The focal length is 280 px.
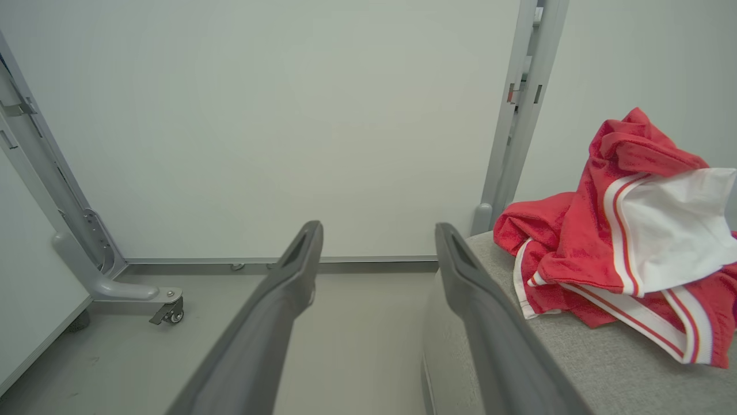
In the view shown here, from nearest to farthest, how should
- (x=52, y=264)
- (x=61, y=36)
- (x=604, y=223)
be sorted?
(x=604, y=223), (x=61, y=36), (x=52, y=264)

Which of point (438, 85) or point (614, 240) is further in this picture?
point (438, 85)

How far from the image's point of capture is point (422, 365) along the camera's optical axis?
22.24 inches

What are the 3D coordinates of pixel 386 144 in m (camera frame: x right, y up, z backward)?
(0.039, 0.132, -0.599)

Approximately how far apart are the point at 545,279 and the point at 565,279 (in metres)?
0.02

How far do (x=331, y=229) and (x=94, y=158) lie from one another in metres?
0.56

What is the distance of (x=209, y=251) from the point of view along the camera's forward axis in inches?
29.12

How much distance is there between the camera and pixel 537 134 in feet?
1.92

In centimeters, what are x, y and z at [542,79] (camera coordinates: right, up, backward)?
(33.9, 24.6, -53.6)

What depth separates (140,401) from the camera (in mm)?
515

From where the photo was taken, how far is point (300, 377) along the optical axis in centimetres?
55.7

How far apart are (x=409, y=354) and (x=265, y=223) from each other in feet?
1.47

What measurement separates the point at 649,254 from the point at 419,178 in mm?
443

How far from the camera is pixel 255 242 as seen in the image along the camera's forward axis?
2.385 ft

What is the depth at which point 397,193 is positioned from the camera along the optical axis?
65.8 cm

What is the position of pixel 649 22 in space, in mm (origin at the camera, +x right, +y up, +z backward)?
(512, 335, -475)

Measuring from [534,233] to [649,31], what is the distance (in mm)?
526

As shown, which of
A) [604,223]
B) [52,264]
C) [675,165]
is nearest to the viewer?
[675,165]

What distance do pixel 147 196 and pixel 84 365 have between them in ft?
1.28

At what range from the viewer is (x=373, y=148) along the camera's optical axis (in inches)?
23.75

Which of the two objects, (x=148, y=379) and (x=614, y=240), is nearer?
(x=614, y=240)

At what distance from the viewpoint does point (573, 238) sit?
24.9 cm

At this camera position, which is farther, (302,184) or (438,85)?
(302,184)
